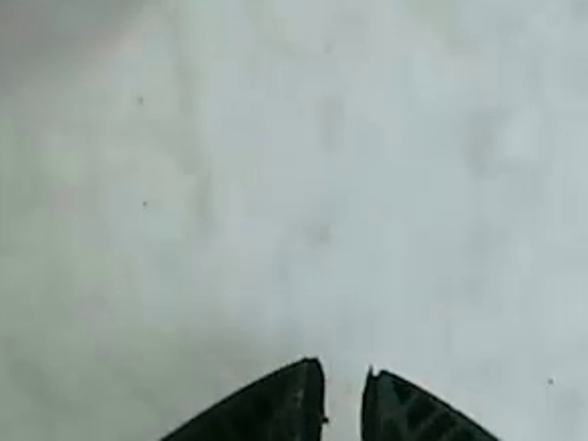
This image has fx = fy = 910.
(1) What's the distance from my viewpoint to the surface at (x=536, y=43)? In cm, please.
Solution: 18.2 cm
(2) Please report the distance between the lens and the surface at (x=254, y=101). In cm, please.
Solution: 18.6 cm
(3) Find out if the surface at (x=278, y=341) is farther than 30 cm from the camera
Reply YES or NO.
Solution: NO
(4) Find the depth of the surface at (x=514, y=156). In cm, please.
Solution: 17.6 cm
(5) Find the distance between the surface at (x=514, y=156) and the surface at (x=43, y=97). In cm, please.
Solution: 9.6 cm
